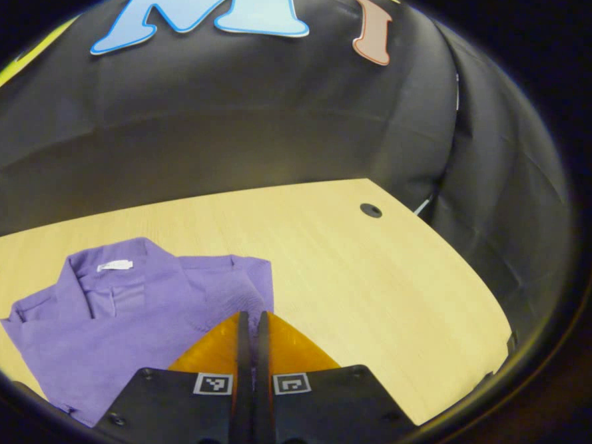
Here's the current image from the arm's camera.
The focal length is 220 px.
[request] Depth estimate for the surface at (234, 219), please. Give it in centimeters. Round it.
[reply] Relative to the camera, the surface at (234, 219) sits at a depth of 35 centimeters.
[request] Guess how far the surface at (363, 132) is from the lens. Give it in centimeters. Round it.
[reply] The surface at (363, 132) sits 44 centimeters from the camera.
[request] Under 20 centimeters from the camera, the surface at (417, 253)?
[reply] No.
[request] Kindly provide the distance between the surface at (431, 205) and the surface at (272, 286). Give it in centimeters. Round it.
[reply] The actual distance between the surface at (431, 205) and the surface at (272, 286) is close to 65 centimeters.
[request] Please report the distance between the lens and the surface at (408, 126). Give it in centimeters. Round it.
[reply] Relative to the camera, the surface at (408, 126) sits at a depth of 44 centimeters.
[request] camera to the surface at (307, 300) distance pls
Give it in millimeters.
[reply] The surface at (307, 300) has a depth from the camera of 254 millimeters.
